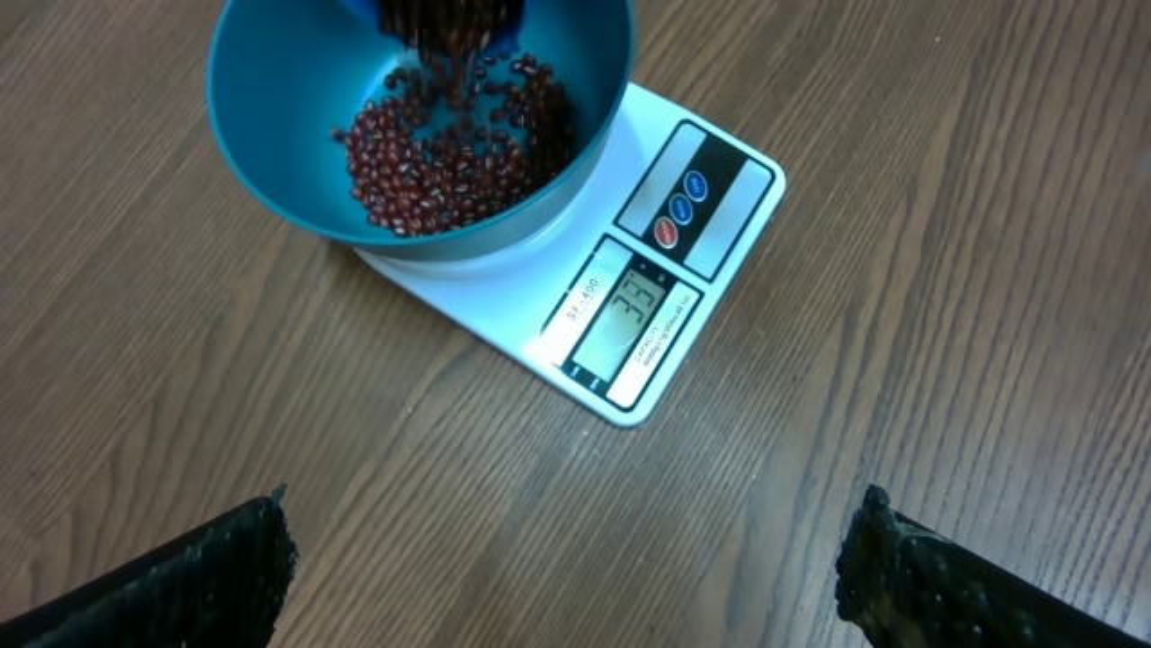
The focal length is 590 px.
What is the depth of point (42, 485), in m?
0.296
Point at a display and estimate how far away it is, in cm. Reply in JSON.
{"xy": [637, 296], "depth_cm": 27.7}
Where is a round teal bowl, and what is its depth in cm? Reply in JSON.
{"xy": [301, 60], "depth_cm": 26.6}
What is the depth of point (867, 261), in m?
0.291
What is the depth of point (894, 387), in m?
0.274
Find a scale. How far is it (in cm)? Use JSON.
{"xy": [588, 299], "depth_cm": 27.6}
